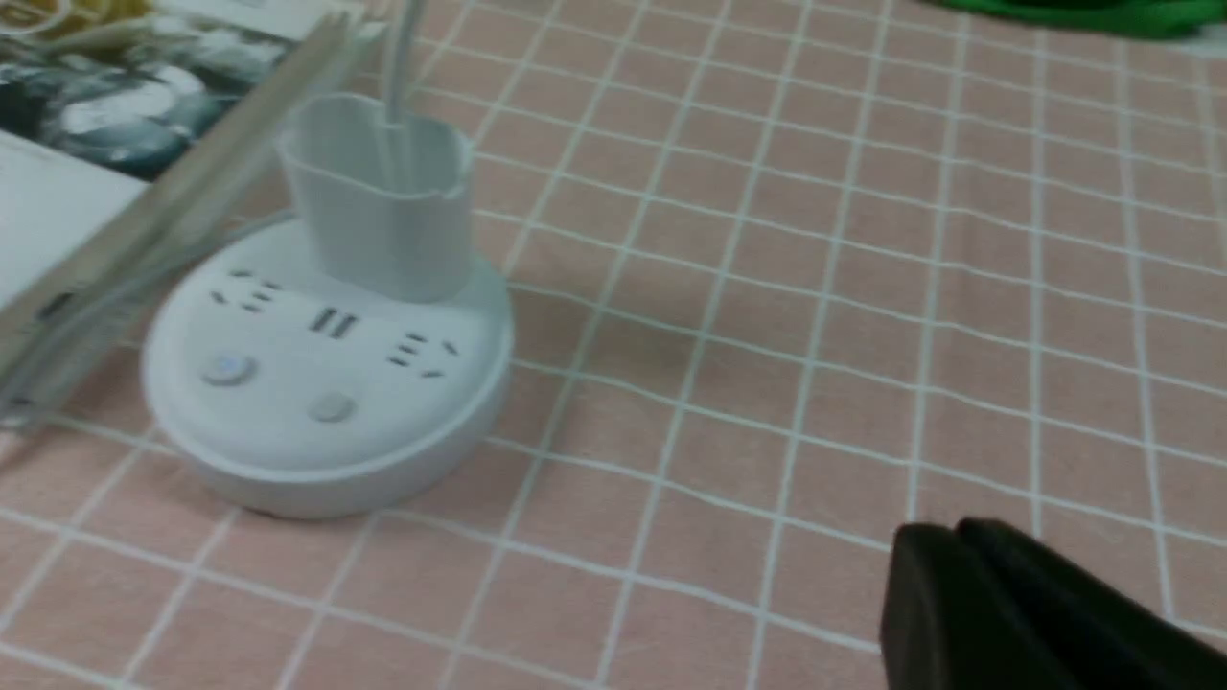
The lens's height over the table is 29.3 cm.
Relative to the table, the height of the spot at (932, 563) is 21.0 cm.
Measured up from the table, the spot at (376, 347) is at 2.9 cm.
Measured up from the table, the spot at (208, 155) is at 2.4 cm.
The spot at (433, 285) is 3.9 cm above the table.
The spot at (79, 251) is 3.0 cm above the table.
